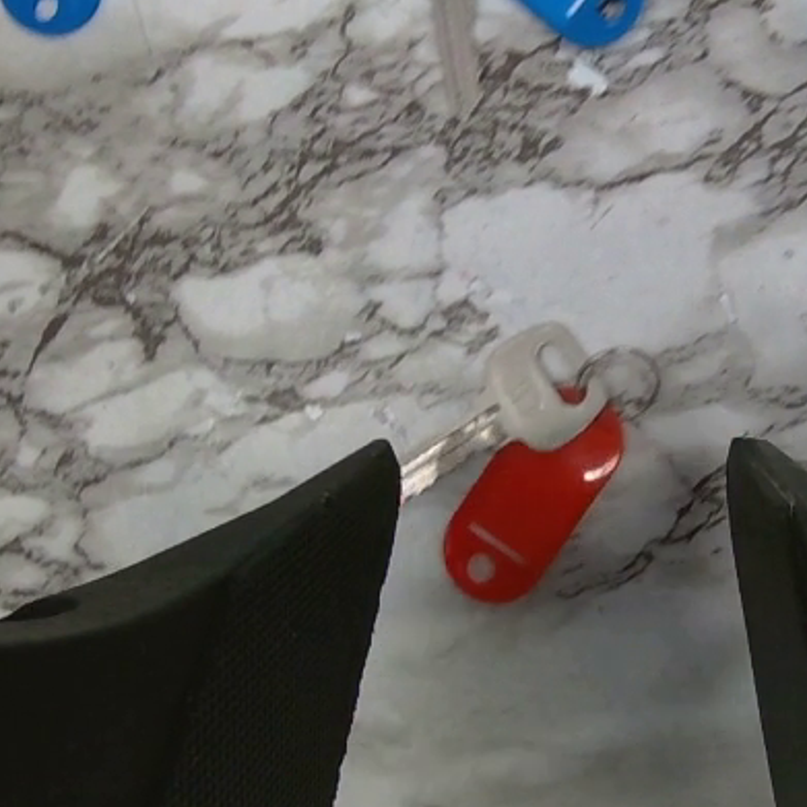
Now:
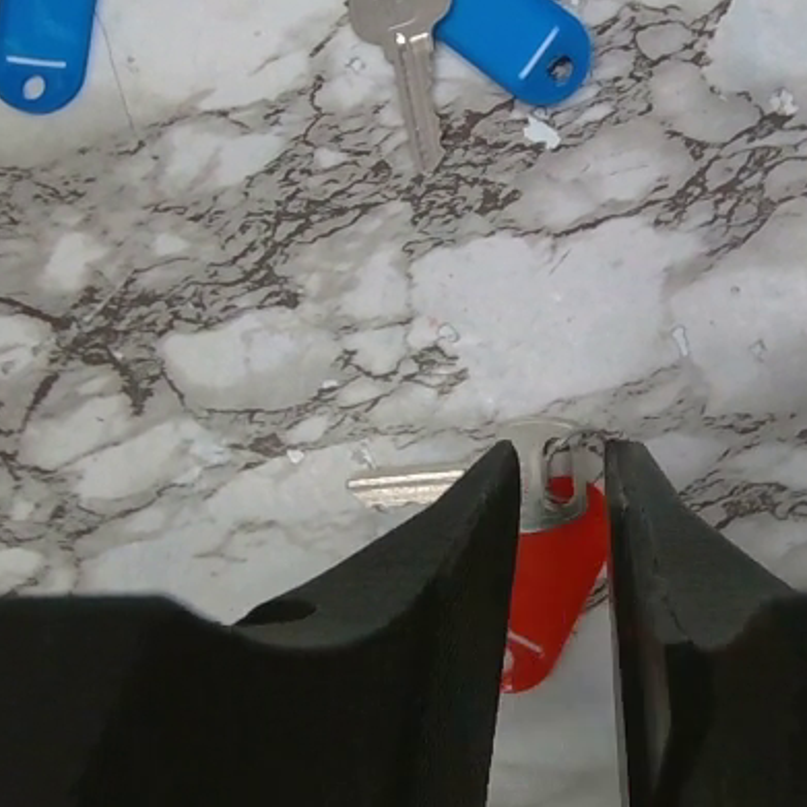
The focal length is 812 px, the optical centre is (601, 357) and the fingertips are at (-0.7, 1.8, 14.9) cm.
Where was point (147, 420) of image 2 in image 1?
[159, 367]
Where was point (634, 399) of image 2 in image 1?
[675, 367]
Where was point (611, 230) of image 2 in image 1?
[658, 184]
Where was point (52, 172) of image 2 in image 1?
[65, 99]
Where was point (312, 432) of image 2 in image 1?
[332, 387]
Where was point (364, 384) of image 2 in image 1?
[389, 339]
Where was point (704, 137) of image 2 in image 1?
[763, 88]
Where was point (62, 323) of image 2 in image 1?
[73, 261]
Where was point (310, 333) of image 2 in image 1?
[333, 282]
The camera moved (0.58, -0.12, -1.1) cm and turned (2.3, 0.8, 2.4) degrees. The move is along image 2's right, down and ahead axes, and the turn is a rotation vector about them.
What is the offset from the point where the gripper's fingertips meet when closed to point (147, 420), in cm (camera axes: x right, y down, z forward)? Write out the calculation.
In image 1: (159, 367)
Lens distortion: small
Without the rotation = (159, 367) rotated by (-2.3, -0.8, -2.4) degrees = (145, 419)
Parallax in x = 145 − 147 = -2 px, too small to triangulate
Depth ≈ 18.2 cm
Right of the camera = (x − centre x) × depth ÷ focal length = (147 − 601) × 18.2 ÷ 812 = -10.2 cm
Down from the camera = (y − centre y) × depth ÷ focal length = (420 − 357) × 18.2 ÷ 812 = 1.4 cm
Offset = (right, down, depth) − fingertips = (-10.2, 1.4, 18.2) − (-0.7, 1.8, 14.9) = (-9.5, -0.4, 3.3) cm
Is that point where the fingertips would close? no
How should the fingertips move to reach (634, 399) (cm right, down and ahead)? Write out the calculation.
In image 1: (675, 367)
Lens distortion: small
Without the rotation = (675, 367) rotated by (-2.3, -0.8, -2.4) degrees = (665, 397)
Parallax in x = 665 − 634 = 31 px
Pixels from centre = 665 − 601 = 64 px
Depth = (focal length × move right − pixels from centre × move ahead) ÷ parallax = (812 × 0.58 − 64 × (-1.1)) ÷ 31 = (470.96 − (-70.4)) ÷ 31 = 541.36 ÷ 31 = 17.5 cm
Right of the camera = (x − centre x) × depth ÷ focal length = (634 − 601) × 17.5 ÷ 812 = 0.7 cm
Down from the camera = (y − centre y) × depth ÷ focal length = (399 − 357) × 17.5 ÷ 812 = 0.9 cm
Offset = (right, down, depth) − fingertips = (0.7, 0.9, 17.5) − (-0.7, 1.8, 14.9) = (1.4, -0.9, 2.6) cm
Is that point where the fingertips would close? no
